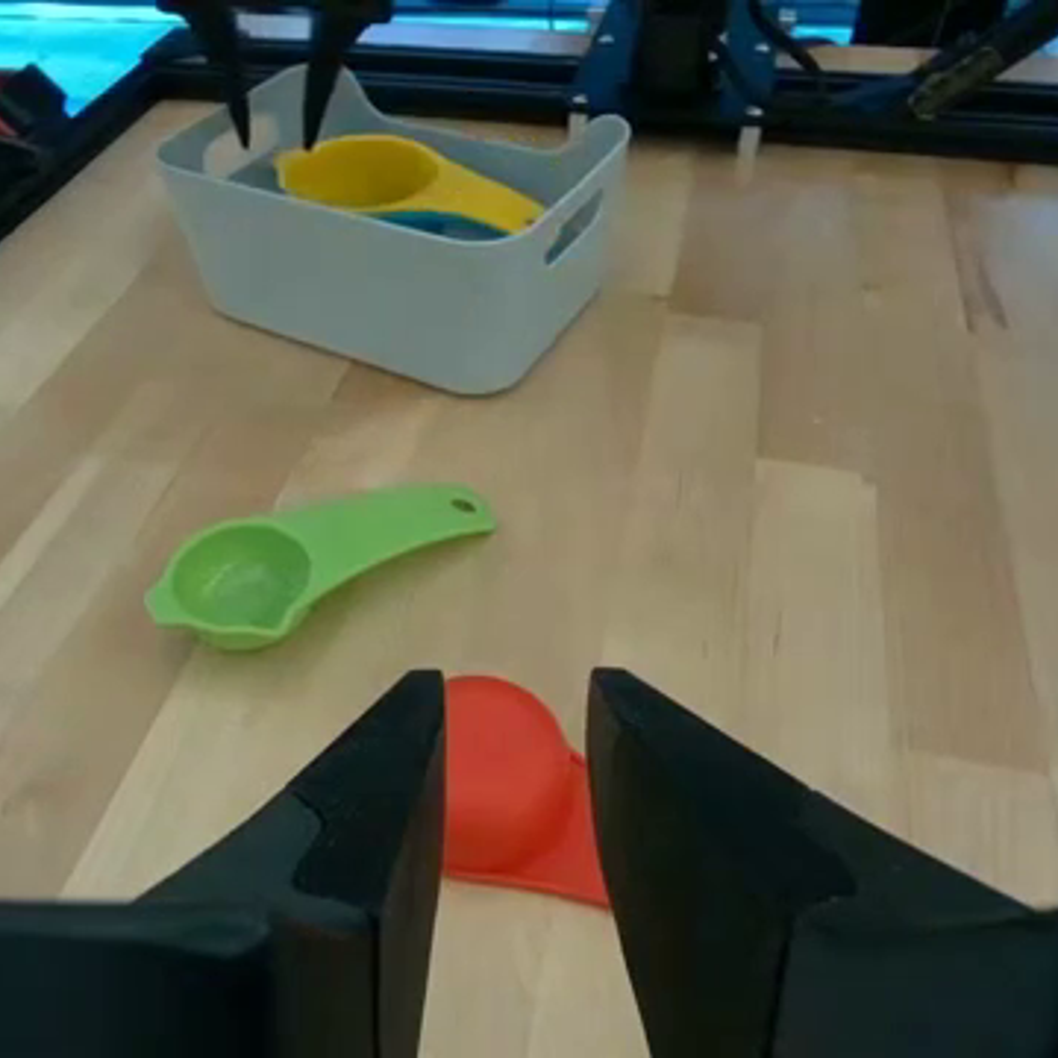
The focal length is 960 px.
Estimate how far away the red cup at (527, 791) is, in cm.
27.7
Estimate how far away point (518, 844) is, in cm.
26.9
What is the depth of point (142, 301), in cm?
50.1
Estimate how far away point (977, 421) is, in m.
0.41
